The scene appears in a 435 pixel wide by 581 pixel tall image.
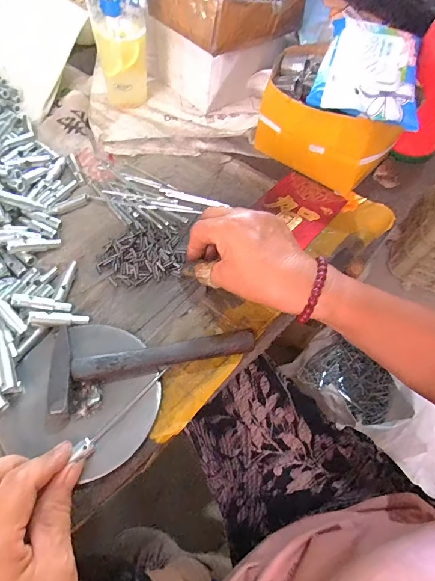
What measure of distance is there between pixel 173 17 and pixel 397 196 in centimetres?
36.7

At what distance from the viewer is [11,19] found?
553 millimetres

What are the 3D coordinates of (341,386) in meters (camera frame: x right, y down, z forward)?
(0.327, 0.253, 0.924)

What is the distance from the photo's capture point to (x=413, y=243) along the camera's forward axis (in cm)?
103.1

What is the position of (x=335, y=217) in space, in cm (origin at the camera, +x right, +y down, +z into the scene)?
(14.4, -8.9, 42.9)

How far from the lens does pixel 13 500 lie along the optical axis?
0.206 m

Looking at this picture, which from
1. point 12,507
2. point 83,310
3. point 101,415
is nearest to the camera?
point 12,507

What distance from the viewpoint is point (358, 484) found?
0.401m

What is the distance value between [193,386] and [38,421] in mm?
127

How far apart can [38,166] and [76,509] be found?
374mm

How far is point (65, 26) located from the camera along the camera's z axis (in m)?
0.526

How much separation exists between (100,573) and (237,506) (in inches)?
13.28

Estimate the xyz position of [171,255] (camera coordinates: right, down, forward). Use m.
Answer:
(-0.050, -0.037, 0.378)

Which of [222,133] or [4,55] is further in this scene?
[4,55]

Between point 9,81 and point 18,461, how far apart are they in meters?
0.541

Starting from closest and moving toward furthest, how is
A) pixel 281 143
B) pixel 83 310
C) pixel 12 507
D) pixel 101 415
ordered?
pixel 12 507, pixel 101 415, pixel 83 310, pixel 281 143

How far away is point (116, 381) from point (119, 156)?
0.310m

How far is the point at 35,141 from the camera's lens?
448 mm

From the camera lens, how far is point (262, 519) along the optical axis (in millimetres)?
411

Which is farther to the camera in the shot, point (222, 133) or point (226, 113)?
point (226, 113)

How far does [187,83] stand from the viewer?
0.529 metres

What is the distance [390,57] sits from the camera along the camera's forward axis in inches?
14.68

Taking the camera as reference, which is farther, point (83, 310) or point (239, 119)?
point (239, 119)
